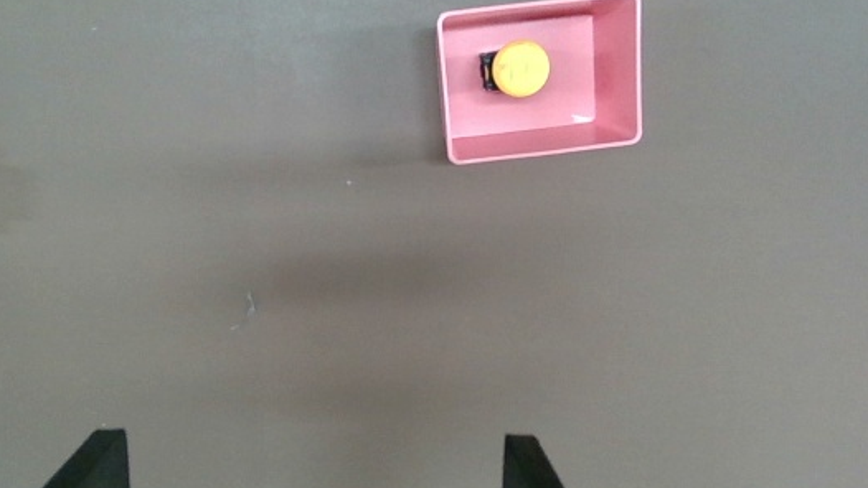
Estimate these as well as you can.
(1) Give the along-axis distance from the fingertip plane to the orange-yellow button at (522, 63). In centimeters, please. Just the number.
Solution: 28.9
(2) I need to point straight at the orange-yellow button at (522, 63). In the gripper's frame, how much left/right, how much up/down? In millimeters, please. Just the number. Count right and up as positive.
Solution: [122, 133]
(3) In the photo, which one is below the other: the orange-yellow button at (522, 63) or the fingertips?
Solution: the fingertips
